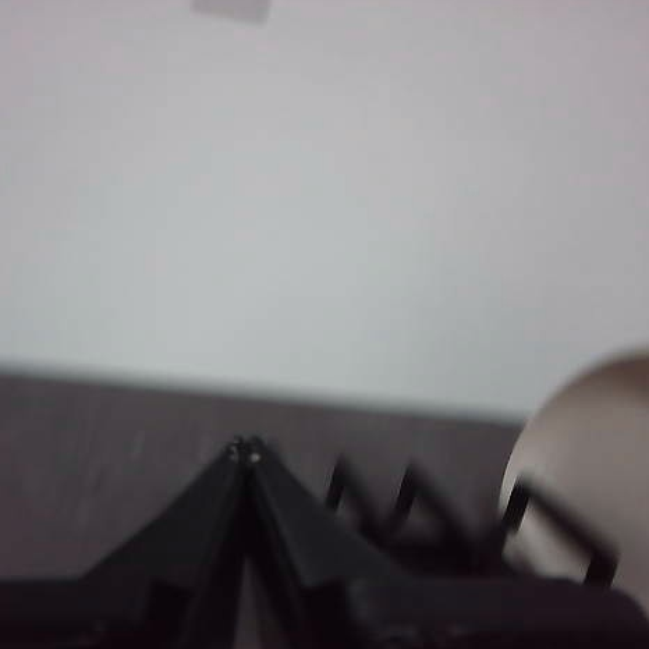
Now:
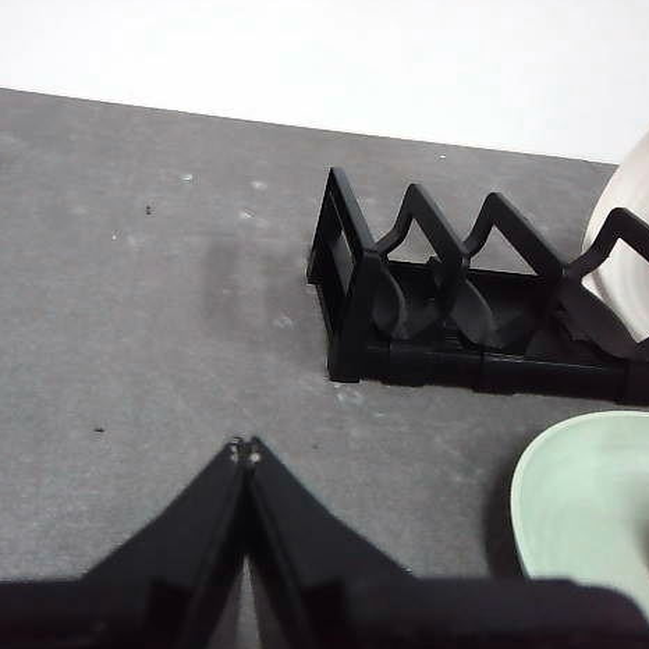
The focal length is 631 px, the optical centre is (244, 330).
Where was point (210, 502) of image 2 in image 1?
on the gripper
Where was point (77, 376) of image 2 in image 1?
out of view
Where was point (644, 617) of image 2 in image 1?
on the gripper
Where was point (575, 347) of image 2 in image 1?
hidden
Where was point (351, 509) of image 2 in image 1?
out of view
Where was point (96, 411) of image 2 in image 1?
out of view
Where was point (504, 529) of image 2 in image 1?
out of view
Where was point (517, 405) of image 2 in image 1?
out of view
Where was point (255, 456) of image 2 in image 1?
on the gripper
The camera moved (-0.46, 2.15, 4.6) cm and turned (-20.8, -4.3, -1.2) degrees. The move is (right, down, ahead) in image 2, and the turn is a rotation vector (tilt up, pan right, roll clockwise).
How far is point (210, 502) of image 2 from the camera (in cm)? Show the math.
Same point in image 1: it moves with the camera, so can't triangulate
Depth ≈ 9.9 cm
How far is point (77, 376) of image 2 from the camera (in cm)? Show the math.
Same point in image 1: out of view, so can't triangulate
Depth ≈ 31.4 cm
